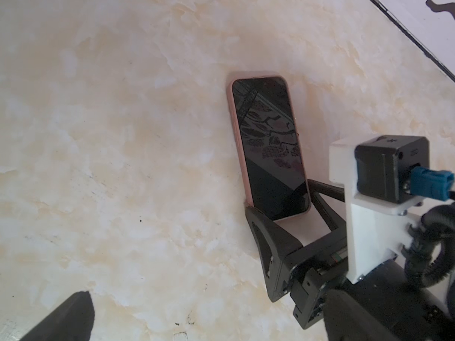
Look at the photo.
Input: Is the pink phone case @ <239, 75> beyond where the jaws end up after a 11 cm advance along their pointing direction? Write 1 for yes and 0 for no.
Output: 1
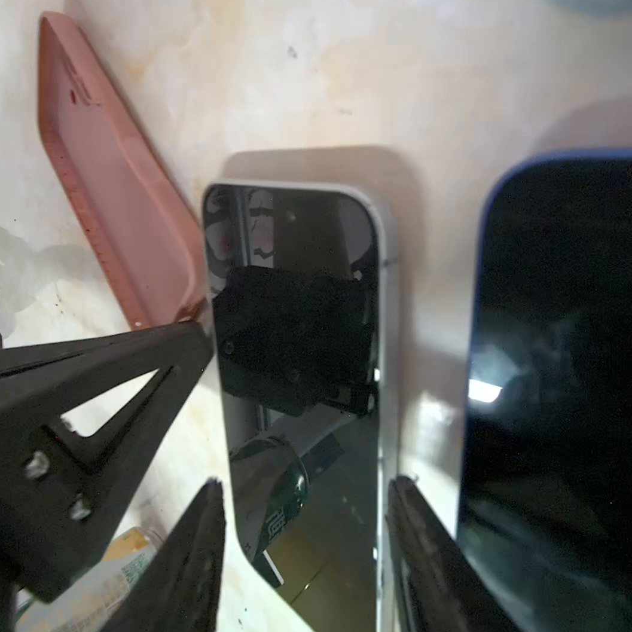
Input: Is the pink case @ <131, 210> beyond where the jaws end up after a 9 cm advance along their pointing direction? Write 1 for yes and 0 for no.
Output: 1
